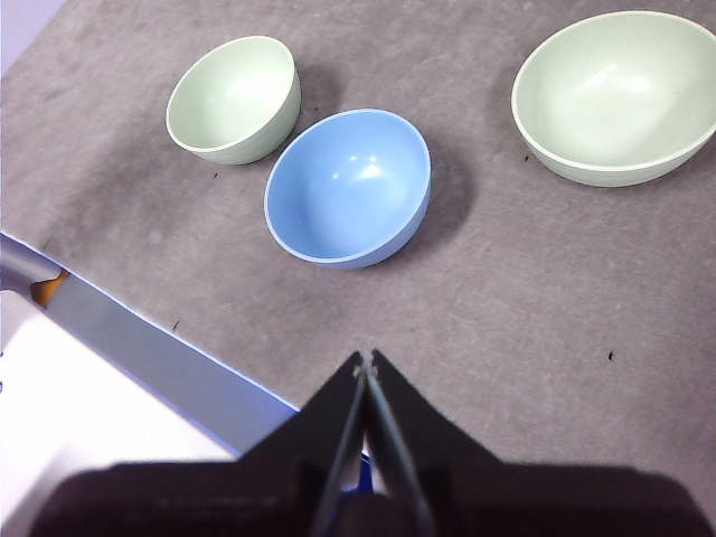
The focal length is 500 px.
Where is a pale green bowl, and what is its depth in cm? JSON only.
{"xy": [236, 100], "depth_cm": 52.6}
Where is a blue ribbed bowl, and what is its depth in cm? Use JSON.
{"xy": [349, 185], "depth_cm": 44.1}
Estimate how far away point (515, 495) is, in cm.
5.4
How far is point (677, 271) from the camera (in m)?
0.33
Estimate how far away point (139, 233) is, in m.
0.51
